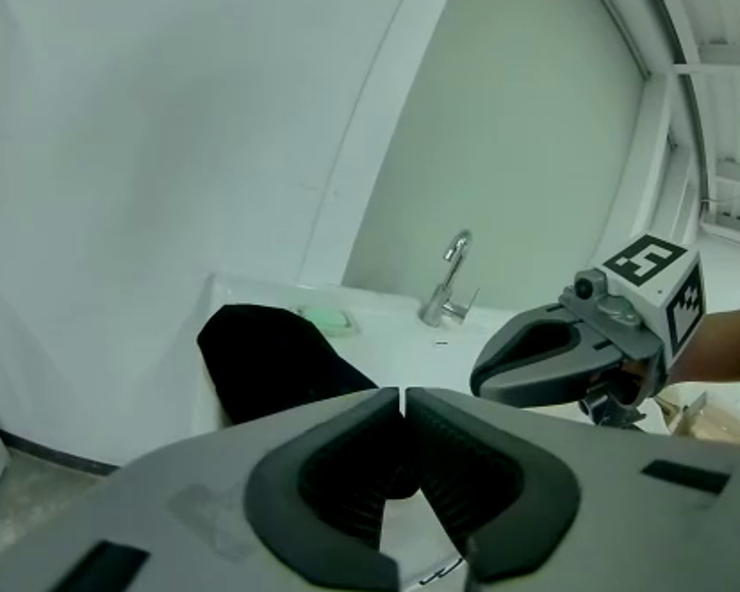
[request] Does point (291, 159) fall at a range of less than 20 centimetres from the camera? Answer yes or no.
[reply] no
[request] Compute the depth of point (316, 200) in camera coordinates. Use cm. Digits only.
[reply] 51.0
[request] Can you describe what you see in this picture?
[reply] A white sink with a chrome faucet stands against a pale wall, with a black item and a green object at the left, your gripper jaws in front, and another gripper with black-and-white markers at the right.
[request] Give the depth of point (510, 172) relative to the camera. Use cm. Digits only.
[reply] 83.9
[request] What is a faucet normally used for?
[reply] It is used to turn a flow of water on and off, such as for washing.
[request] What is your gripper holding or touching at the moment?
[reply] Something black, possibly cloth
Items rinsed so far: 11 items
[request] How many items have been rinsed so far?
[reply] 11 items
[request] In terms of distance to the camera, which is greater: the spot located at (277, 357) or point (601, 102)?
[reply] point (601, 102)
